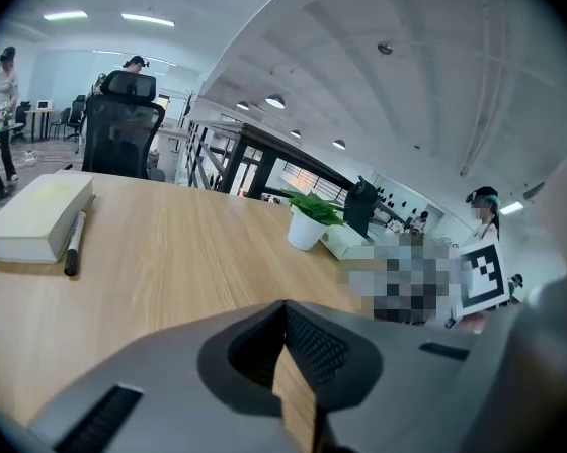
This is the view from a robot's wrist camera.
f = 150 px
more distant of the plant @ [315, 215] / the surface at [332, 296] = the plant @ [315, 215]
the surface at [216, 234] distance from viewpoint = 31 cm
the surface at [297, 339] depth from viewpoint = 8 cm
